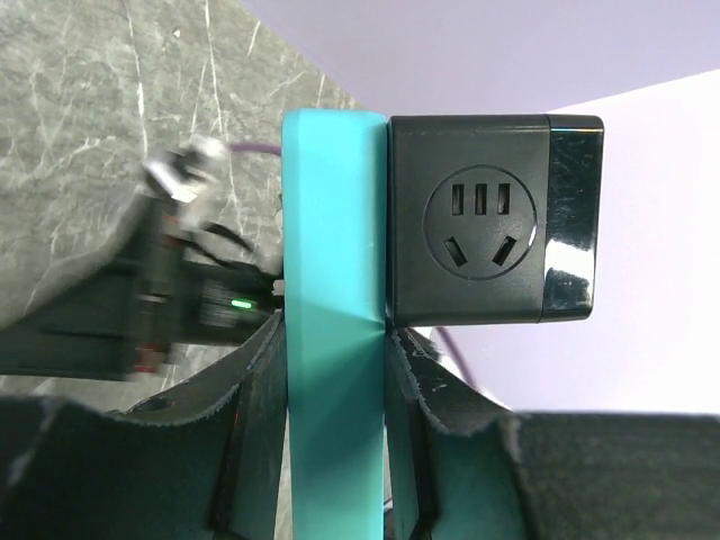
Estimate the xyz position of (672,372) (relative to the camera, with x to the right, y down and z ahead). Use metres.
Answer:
(0.525, 0.167, 0.728)

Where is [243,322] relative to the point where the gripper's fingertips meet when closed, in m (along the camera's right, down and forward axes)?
(-0.071, 0.016, 0.148)

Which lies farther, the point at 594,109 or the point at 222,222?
the point at 594,109

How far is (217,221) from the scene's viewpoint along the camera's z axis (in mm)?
481

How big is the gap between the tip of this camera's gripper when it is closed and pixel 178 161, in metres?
0.220

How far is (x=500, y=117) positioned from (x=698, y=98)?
2.797 ft

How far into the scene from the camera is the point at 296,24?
1.926 ft

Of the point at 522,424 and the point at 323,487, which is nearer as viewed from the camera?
the point at 522,424

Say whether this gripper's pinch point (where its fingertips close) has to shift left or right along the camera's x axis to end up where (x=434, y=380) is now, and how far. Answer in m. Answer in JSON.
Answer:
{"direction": "right", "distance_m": 0.022}

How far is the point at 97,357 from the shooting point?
0.752ft

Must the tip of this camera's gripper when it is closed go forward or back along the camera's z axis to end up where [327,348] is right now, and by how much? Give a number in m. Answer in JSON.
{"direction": "back", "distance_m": 0.021}

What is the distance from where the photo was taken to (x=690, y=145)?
0.736 meters

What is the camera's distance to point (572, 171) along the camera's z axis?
119 millimetres

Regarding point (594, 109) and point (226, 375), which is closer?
point (226, 375)

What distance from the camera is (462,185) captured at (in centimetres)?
11.9

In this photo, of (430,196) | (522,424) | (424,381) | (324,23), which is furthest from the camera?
(324,23)

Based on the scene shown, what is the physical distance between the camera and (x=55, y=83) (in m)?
0.345

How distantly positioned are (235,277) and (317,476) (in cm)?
18.8

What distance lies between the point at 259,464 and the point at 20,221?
1.070ft

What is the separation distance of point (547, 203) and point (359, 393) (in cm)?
7.6

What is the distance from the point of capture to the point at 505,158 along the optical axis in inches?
4.65

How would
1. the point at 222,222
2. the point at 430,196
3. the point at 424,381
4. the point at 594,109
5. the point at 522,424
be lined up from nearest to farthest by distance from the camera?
1. the point at 522,424
2. the point at 424,381
3. the point at 430,196
4. the point at 222,222
5. the point at 594,109

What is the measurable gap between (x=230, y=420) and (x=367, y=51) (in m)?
0.681

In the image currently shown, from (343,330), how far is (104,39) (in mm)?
403

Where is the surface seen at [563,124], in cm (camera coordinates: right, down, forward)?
(5.5, -4.0, 11.8)

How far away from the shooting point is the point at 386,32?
608mm

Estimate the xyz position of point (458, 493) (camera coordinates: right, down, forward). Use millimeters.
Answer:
(12, 27, 54)
